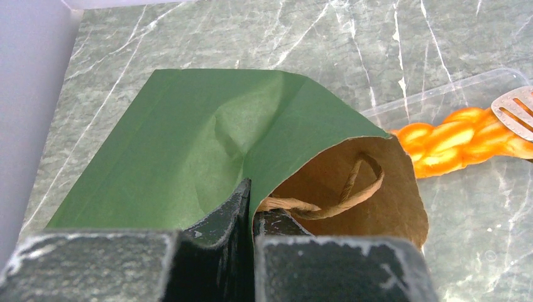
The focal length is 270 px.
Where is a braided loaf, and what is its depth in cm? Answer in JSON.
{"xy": [454, 145], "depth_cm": 28.4}
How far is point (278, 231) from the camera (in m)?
0.08
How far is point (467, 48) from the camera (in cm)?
35.0
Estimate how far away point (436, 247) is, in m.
0.29
